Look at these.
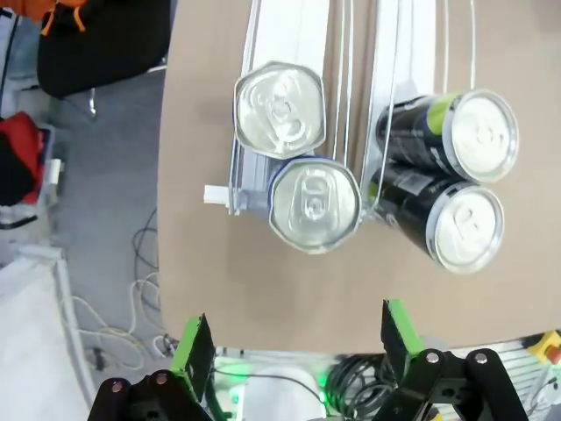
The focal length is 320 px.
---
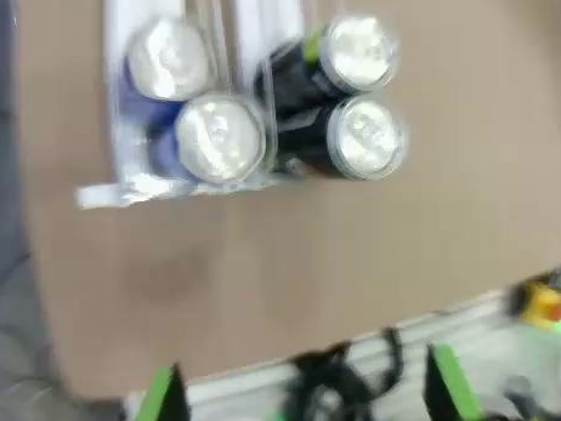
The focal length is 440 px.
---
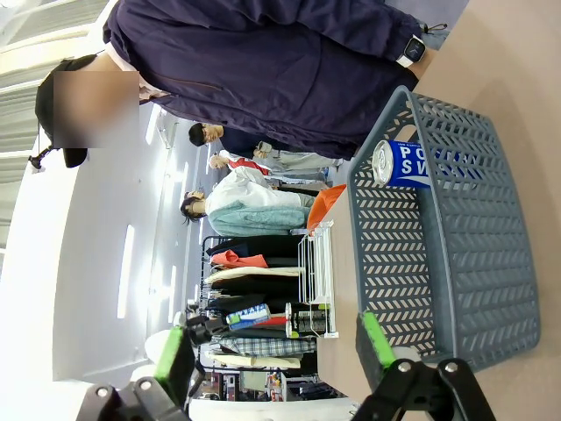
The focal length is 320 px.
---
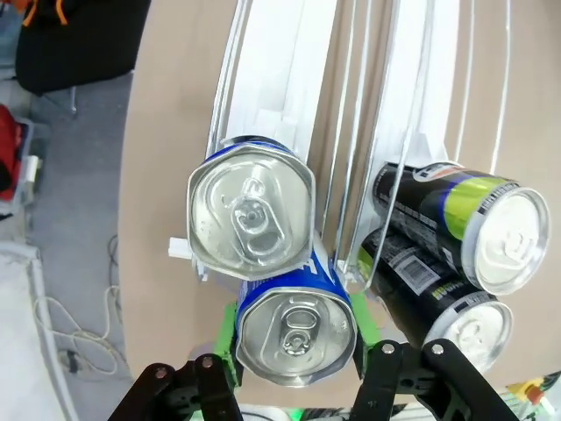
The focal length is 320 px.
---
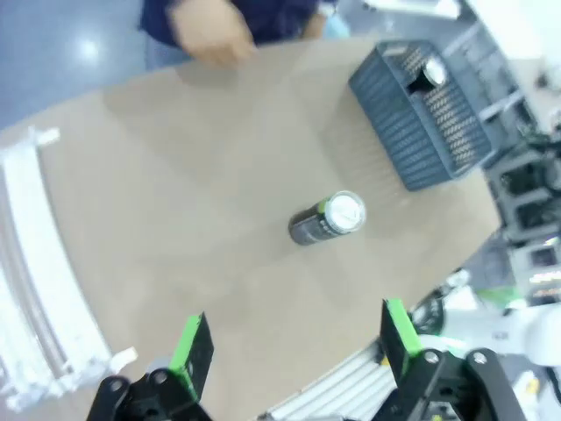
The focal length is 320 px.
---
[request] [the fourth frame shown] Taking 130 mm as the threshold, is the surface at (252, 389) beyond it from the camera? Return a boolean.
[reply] true
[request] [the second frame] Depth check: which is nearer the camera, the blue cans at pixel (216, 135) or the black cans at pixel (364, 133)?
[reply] the blue cans
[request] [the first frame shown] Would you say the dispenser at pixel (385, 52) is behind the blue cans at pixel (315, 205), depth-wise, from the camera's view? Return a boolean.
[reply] true
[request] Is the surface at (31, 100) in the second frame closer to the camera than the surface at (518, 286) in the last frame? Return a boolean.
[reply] true
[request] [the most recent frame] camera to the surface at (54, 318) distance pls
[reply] 351 mm
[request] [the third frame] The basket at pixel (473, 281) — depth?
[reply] 242 mm
